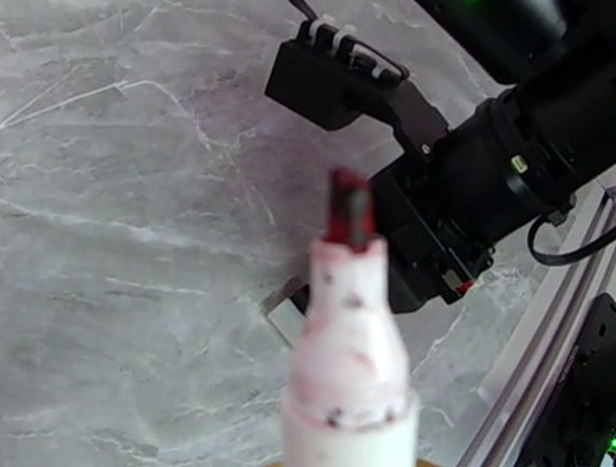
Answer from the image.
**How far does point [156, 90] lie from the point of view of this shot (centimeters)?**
The depth is 34.4 centimeters.

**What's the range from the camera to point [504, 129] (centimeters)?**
Roughly 23.3 centimeters.

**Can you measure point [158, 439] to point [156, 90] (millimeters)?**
Looks like 206 millimeters.

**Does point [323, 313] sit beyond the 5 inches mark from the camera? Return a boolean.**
false

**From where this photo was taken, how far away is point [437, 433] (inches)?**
Roughly 13.1 inches.

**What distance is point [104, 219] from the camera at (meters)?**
Looks like 0.293 meters.

